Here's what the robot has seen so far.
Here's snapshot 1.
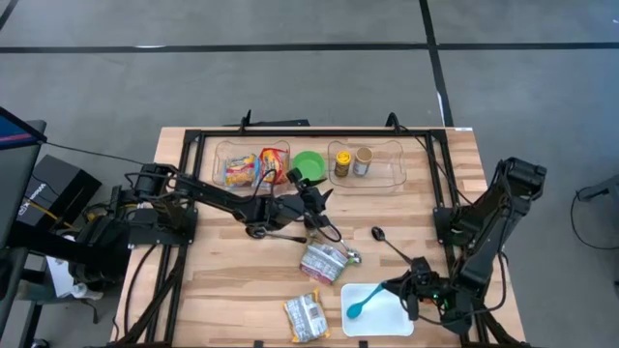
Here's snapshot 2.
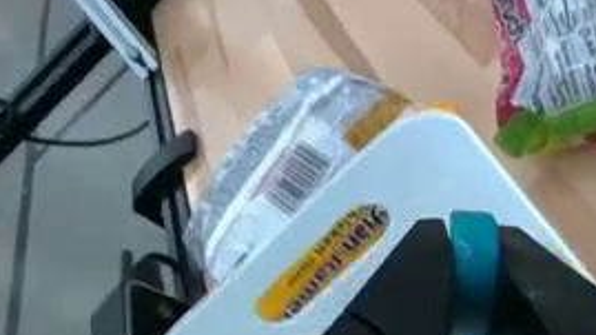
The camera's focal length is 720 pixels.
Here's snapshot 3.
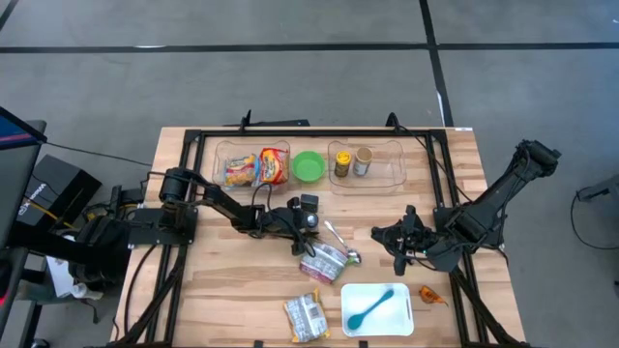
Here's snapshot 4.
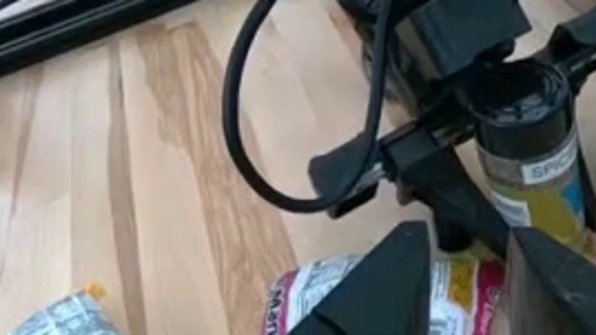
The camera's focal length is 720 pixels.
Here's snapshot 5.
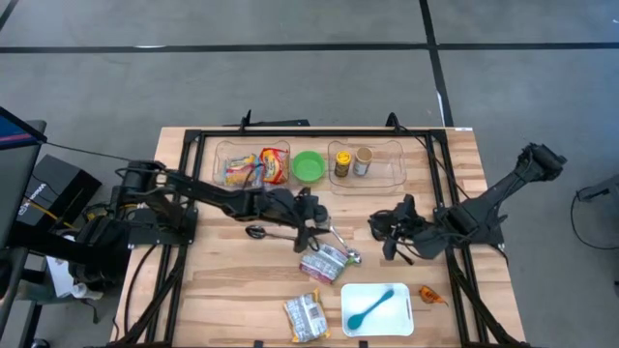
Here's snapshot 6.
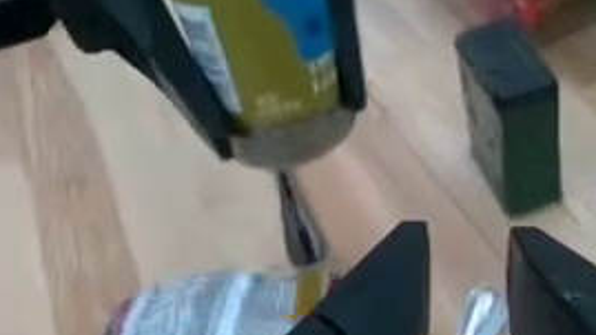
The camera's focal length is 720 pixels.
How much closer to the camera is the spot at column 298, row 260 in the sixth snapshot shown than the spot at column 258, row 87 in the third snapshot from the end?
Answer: 6.9 inches.
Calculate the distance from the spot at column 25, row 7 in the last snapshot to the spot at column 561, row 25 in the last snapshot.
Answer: 12.4 inches.
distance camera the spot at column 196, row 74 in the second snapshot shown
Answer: 21.9 inches.
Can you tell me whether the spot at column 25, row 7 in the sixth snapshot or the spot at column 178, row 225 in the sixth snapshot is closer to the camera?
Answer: The spot at column 25, row 7 in the sixth snapshot.
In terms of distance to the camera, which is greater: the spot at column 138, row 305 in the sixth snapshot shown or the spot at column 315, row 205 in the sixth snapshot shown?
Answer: The spot at column 315, row 205 in the sixth snapshot shown.
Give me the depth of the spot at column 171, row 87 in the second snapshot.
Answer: 22.6 inches.
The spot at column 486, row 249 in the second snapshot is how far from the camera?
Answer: 3.7 inches.
